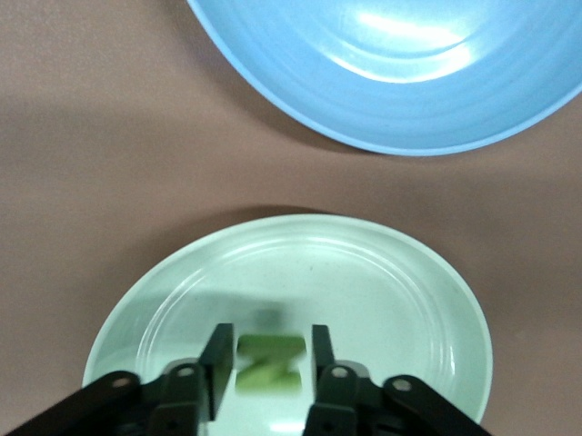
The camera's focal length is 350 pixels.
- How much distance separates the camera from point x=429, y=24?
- Maybe 5.6 inches.
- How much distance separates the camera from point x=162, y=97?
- Maybe 5.6 inches.
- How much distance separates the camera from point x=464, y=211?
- Maybe 6.9 inches.
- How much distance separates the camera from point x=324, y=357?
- Maybe 5.2 inches.
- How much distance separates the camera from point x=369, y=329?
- Maybe 6.7 inches.
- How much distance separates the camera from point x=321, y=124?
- Maybe 5.1 inches.
